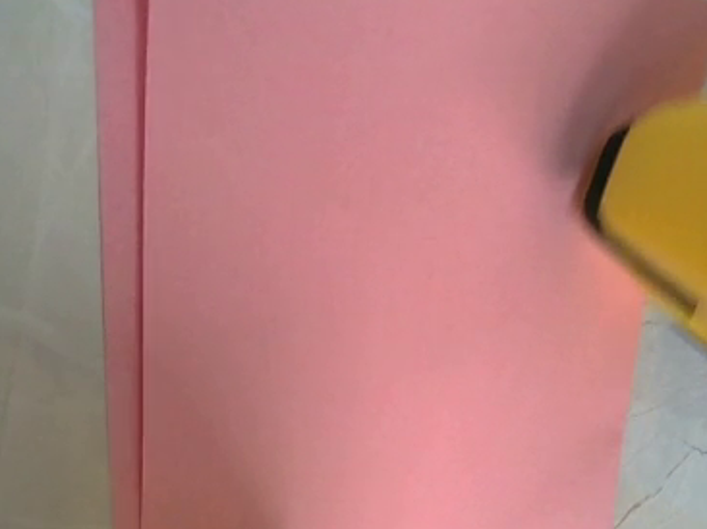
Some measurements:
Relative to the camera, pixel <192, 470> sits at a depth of 0.08 m.
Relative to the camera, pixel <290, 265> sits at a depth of 0.08 m.
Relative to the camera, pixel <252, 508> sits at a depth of 0.08 m.
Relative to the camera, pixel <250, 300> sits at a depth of 0.08 m.
